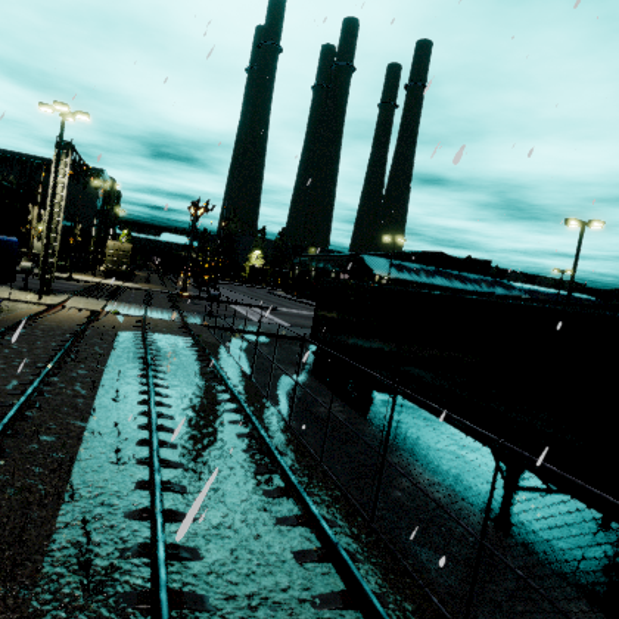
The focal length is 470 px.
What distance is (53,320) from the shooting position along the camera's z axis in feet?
59.1

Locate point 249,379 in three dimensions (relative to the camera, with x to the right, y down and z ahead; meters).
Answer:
(-1.92, 2.21, 14.71)

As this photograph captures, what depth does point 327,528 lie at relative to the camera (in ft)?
19.8

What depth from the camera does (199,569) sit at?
500 centimetres

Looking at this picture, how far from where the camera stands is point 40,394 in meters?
9.10

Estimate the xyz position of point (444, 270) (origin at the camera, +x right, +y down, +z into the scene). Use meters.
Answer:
(18.61, -5.48, 69.53)

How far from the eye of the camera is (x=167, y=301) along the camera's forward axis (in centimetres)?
3682

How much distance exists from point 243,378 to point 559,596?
958cm

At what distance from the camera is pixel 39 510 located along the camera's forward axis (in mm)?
5467

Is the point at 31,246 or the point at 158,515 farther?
the point at 31,246

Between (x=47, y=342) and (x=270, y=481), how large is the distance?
33.2 ft

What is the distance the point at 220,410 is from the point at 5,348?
6.79 m

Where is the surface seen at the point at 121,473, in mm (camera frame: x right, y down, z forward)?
(-2800, 2448, 6729)

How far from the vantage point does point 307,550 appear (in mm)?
5782

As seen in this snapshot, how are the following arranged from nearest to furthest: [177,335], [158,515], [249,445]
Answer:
[158,515] → [249,445] → [177,335]

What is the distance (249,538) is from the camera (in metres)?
5.82

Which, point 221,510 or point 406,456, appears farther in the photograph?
point 406,456

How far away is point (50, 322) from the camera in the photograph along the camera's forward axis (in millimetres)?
17569

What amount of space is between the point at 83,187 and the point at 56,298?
54.5 metres

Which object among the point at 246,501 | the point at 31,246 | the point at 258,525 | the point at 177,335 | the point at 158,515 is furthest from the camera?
the point at 31,246

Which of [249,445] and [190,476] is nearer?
[190,476]

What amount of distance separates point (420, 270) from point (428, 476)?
57.9m

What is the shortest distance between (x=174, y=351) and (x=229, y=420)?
7104 millimetres
